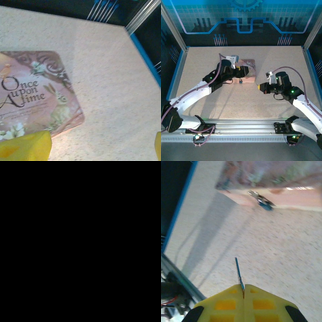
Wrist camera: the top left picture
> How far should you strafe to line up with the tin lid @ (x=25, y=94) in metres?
My estimate is 0.136 m to the left.
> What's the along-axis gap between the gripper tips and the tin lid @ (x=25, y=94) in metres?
Around 0.141 m to go.
